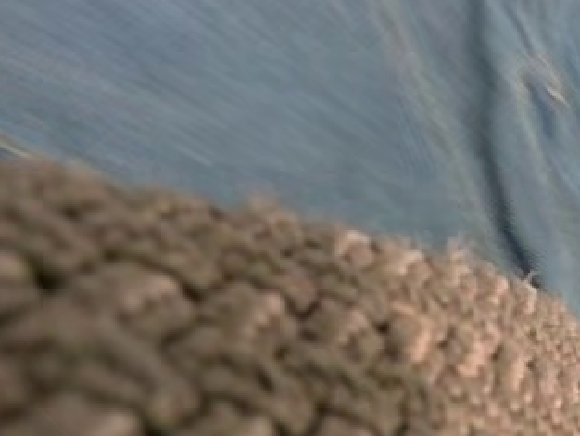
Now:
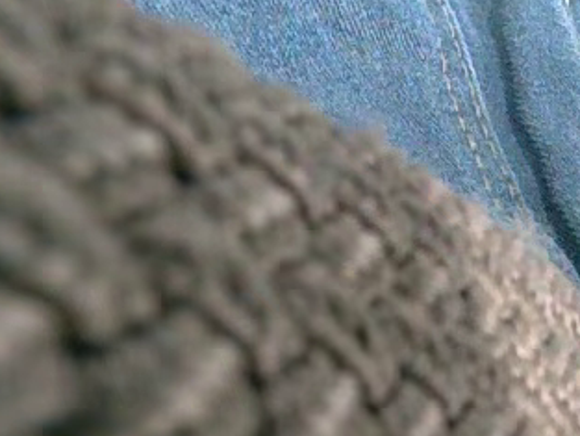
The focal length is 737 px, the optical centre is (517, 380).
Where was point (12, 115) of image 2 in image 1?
out of view
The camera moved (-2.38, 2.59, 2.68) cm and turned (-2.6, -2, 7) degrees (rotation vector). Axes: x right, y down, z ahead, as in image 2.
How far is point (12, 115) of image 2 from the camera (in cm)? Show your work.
Same point in image 1: out of view, so can't triangulate
Depth by eye: about 4.1 cm
